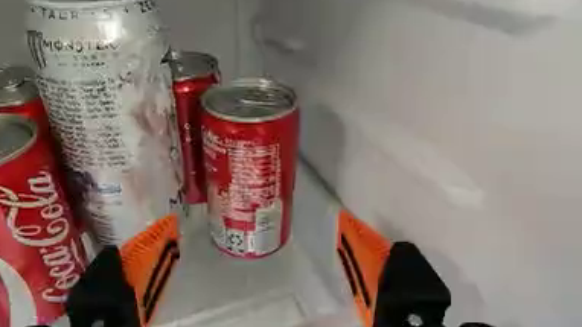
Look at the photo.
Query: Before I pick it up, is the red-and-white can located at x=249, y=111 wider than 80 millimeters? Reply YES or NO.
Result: NO
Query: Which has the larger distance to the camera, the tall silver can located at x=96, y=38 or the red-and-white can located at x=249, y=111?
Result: red-and-white can
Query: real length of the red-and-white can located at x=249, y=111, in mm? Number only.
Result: 113
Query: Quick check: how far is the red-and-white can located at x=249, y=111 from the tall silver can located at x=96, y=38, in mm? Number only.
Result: 80
